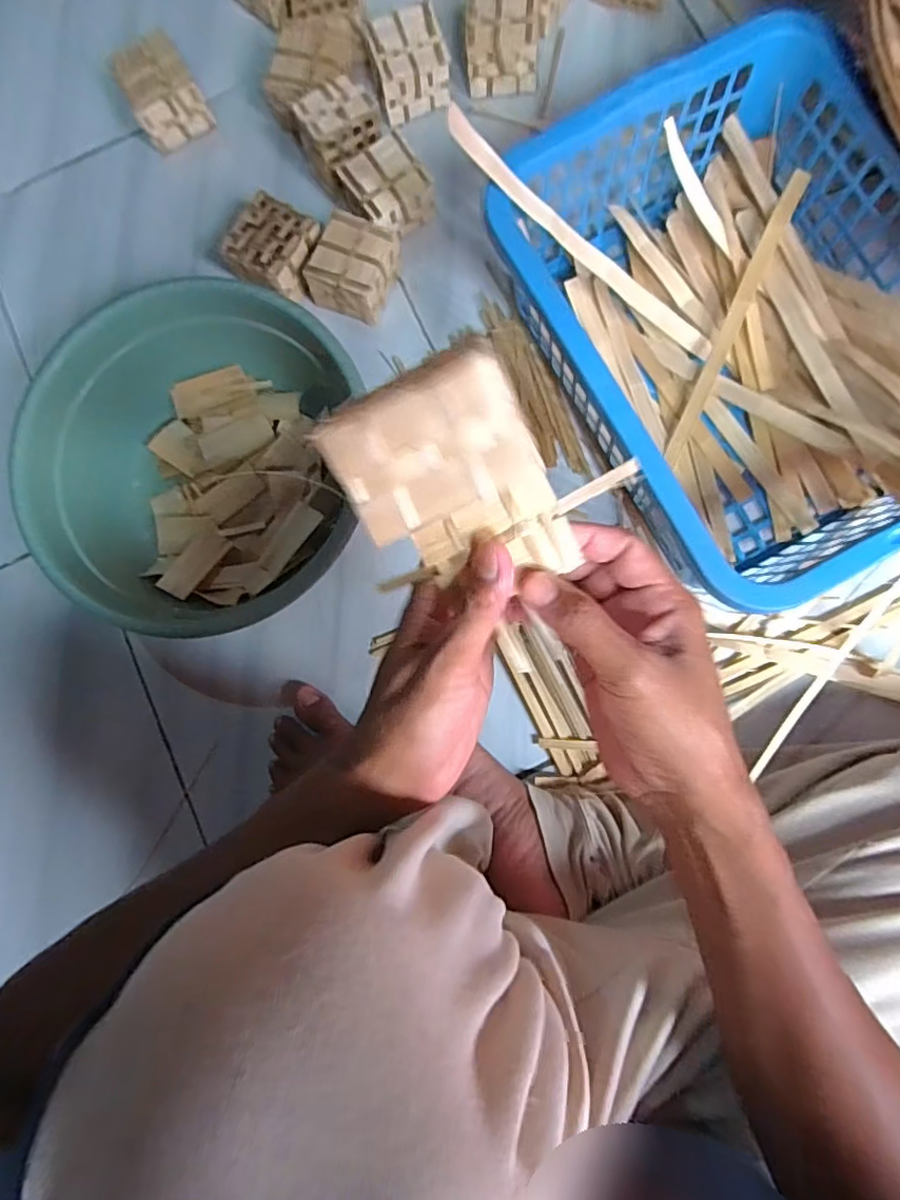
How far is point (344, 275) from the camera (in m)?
0.55
